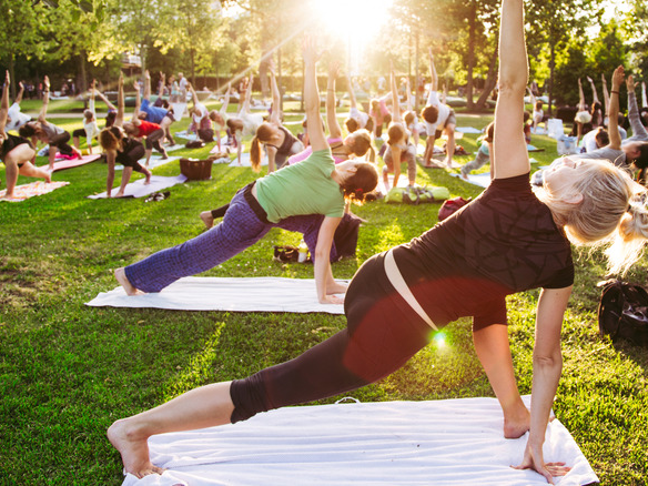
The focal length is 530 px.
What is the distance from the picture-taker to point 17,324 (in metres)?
4.43

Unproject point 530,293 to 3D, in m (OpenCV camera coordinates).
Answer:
(2.00, 0.49, 5.07)

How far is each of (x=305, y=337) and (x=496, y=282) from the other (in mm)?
2350

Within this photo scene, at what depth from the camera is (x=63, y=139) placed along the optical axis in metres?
12.5

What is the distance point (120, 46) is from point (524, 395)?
1232 inches

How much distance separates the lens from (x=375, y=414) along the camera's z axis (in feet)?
10.4

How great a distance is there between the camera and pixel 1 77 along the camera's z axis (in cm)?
4166

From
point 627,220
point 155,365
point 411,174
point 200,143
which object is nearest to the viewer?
point 627,220

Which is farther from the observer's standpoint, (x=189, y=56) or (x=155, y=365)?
(x=189, y=56)

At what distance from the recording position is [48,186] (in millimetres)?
10698

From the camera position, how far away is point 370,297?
2176 mm

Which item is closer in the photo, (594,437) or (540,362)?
(540,362)

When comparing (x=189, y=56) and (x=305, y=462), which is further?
(x=189, y=56)

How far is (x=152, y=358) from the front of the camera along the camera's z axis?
386cm

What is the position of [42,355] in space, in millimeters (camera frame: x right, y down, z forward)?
(-2004, 804, 3900)

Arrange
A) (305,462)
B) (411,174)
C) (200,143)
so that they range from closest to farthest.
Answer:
1. (305,462)
2. (411,174)
3. (200,143)

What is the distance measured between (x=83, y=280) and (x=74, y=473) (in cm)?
315

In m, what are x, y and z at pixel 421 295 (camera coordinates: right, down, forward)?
(0.39, 0.21, 2.10)

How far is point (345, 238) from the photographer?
244 inches

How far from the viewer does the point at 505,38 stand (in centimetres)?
204

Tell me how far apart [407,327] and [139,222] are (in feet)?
21.8

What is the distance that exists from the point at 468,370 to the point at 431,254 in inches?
75.1

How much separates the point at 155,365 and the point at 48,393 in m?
0.66
